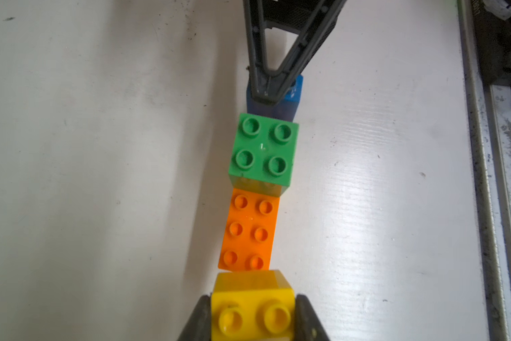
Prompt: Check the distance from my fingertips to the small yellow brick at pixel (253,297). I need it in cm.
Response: 1.1

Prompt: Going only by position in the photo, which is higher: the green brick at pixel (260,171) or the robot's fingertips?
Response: the green brick at pixel (260,171)

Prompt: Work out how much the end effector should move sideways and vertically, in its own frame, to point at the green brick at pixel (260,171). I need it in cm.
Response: 0.3 right; 4.1 up

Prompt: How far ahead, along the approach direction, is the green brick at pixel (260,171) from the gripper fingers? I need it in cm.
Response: 4.0

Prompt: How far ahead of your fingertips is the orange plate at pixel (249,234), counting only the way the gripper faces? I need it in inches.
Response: 1.7

